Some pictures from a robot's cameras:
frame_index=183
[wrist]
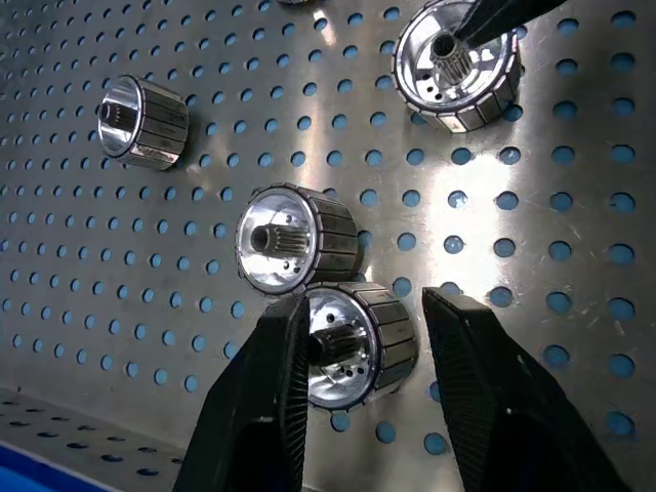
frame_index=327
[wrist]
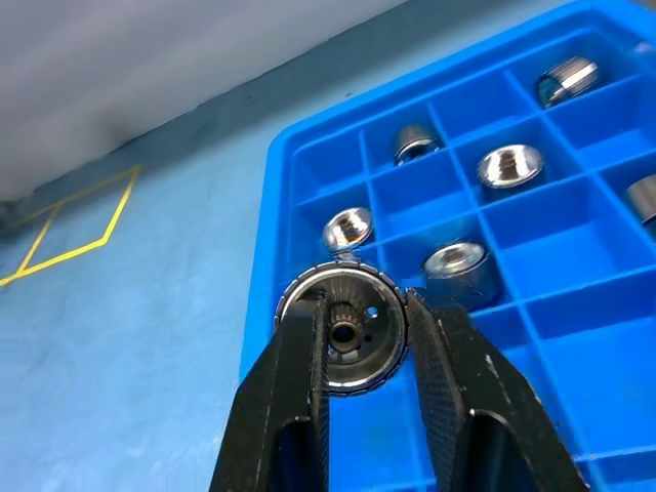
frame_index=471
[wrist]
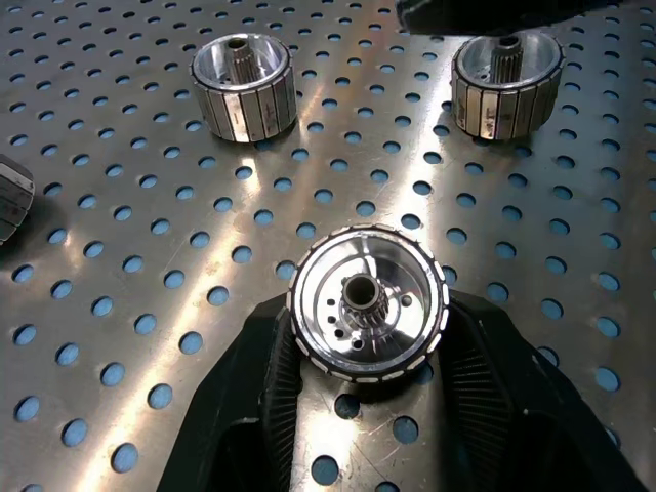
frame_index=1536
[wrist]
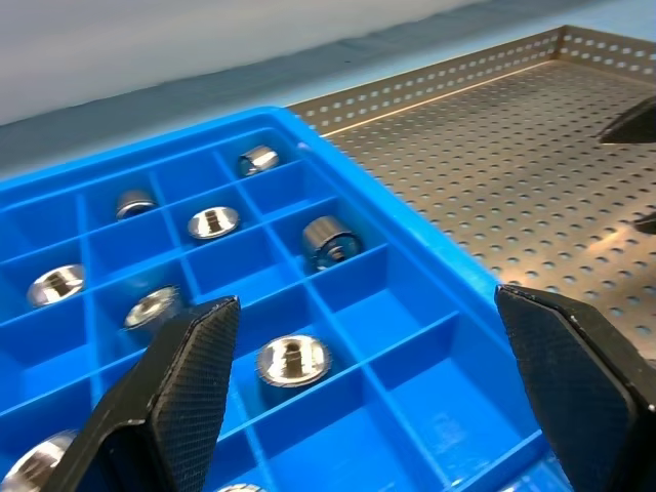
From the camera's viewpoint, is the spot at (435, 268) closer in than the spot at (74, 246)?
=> Yes.
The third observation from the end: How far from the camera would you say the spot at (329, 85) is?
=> Estimated at 465 millimetres.
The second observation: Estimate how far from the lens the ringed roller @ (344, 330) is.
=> The depth is 101 millimetres.
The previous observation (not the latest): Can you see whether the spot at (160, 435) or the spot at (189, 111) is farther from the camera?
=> The spot at (189, 111) lies farther out.
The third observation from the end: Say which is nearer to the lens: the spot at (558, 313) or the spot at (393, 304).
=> The spot at (393, 304) is nearer.
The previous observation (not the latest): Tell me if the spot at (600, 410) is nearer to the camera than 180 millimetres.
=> Yes.
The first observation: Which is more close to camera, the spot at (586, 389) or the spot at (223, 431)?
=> The spot at (223, 431) is nearer.
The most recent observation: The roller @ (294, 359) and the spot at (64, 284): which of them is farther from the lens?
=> I think the spot at (64, 284).
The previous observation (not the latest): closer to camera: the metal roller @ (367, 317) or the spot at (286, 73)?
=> The metal roller @ (367, 317).
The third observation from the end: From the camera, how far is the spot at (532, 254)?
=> Estimated at 208 millimetres.
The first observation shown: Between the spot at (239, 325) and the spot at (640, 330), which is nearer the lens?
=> The spot at (640, 330) is the nearer one.
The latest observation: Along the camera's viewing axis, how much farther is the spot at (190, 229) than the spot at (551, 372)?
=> About 192 millimetres.
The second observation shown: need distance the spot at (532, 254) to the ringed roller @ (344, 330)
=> I get 150 millimetres.
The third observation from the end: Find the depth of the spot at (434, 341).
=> Close to 76 millimetres.
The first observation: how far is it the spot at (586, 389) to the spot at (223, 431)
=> I get 100 millimetres.
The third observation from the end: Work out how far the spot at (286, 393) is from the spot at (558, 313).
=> About 142 millimetres.
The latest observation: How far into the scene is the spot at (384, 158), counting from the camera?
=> Roughly 381 millimetres from the viewpoint.
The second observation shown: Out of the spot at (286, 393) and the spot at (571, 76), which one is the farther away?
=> The spot at (571, 76), by depth.
